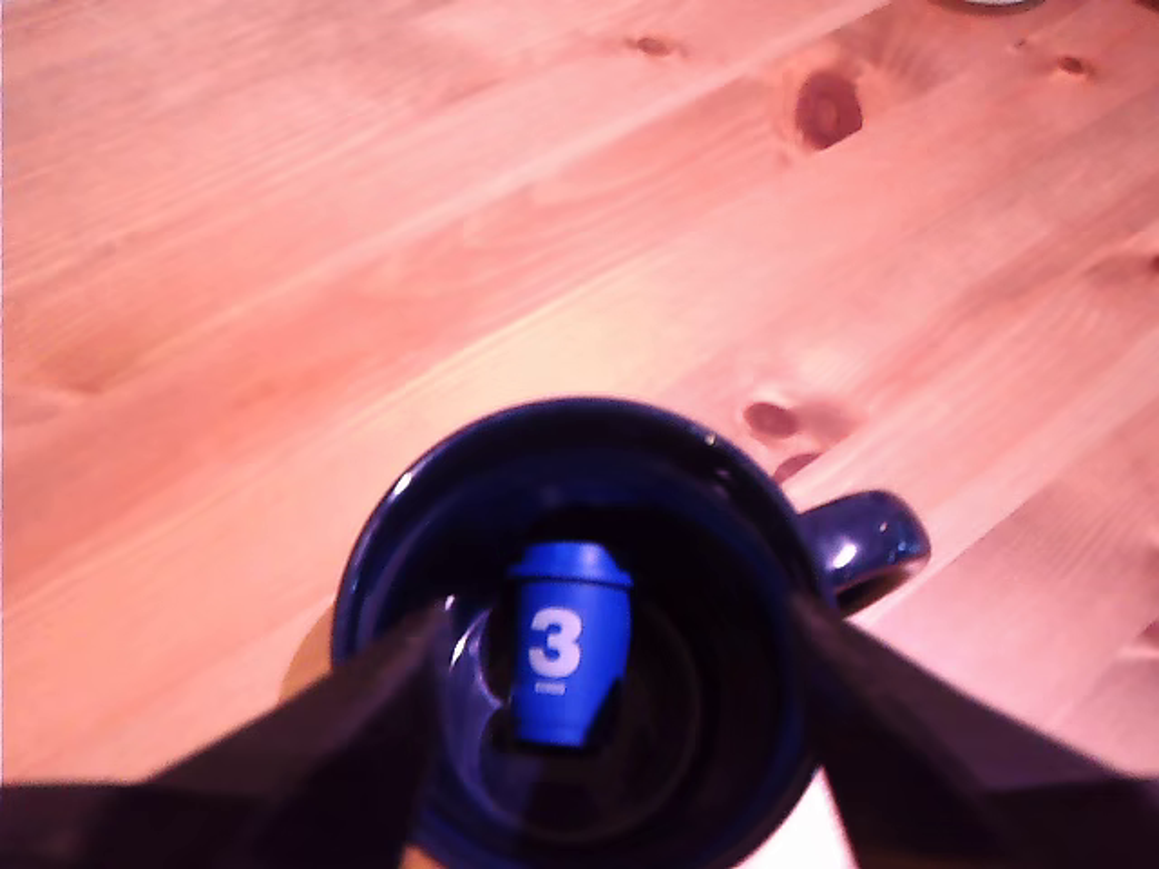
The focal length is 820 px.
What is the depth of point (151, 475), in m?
0.23
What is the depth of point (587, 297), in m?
0.27
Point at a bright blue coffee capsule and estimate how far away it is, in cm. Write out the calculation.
Position in the image: (573, 611)
Opposite edges: (570, 542), (570, 746)
Size in pixels = 746 - 542 = 204 px
Actual size ≈ 4.4 cm
Distance = focal length · actual size / size in pixels = 820 · 4.4 / 204 = 17.7 cm
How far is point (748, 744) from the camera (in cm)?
15.7
